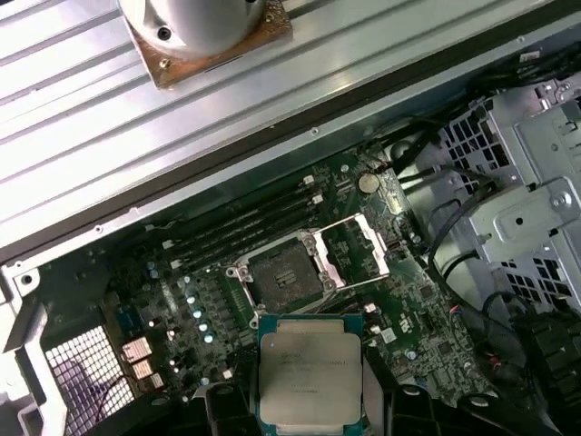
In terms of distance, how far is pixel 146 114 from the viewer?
15.01 inches

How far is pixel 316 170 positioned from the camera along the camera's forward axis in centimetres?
36.1

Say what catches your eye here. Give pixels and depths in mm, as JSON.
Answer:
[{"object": "socket", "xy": [285, 276], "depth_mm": 354}, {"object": "cpu", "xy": [310, 377], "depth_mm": 150}]

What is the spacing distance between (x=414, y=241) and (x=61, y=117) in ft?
1.283

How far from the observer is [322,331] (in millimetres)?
156

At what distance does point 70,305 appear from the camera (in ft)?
0.836

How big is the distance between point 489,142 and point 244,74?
0.818 feet

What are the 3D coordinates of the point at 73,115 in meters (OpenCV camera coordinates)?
(-0.230, -0.113, 0.380)

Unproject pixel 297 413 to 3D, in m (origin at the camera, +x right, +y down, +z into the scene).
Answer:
(0.004, 0.080, 0.149)

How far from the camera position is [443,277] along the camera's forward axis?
365 millimetres

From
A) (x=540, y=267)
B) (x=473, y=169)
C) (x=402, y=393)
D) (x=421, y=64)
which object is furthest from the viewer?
(x=473, y=169)

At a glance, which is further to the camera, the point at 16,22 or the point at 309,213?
the point at 16,22

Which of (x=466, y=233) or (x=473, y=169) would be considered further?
(x=466, y=233)

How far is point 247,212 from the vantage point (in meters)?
0.356

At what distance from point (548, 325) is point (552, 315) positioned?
2.6cm

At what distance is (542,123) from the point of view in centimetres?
28.2

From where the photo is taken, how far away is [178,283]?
351mm

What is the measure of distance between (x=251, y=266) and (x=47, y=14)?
0.351 m
